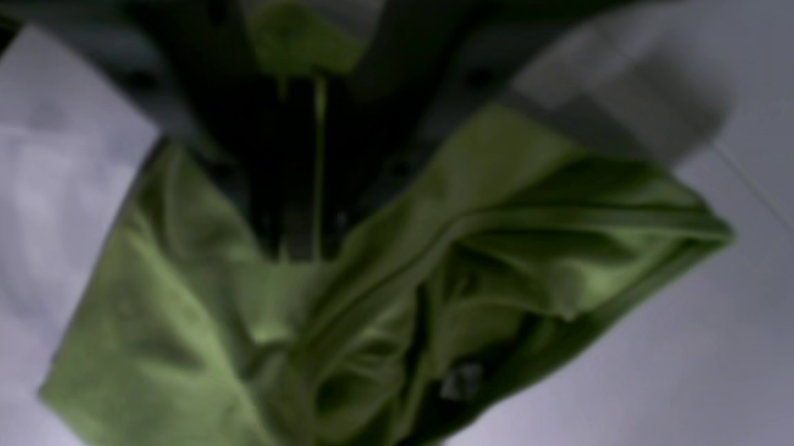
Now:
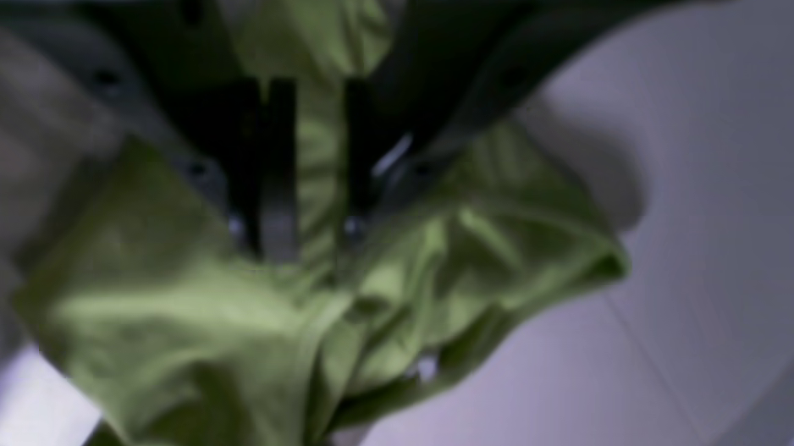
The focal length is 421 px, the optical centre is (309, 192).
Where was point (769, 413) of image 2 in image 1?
out of view
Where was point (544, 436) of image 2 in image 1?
out of view
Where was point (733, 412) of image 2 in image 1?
out of view
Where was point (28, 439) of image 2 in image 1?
out of view
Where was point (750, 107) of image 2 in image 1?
out of view
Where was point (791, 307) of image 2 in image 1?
out of view
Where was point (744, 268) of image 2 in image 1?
out of view
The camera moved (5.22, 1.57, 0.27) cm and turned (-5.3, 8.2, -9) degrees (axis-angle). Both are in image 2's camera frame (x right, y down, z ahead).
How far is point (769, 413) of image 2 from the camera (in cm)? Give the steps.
In image 1: out of view, so can't triangulate
Estimated depth ≈ 30.7 cm
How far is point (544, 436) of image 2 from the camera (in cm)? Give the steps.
In image 1: out of view, so can't triangulate
Estimated depth ≈ 27.5 cm
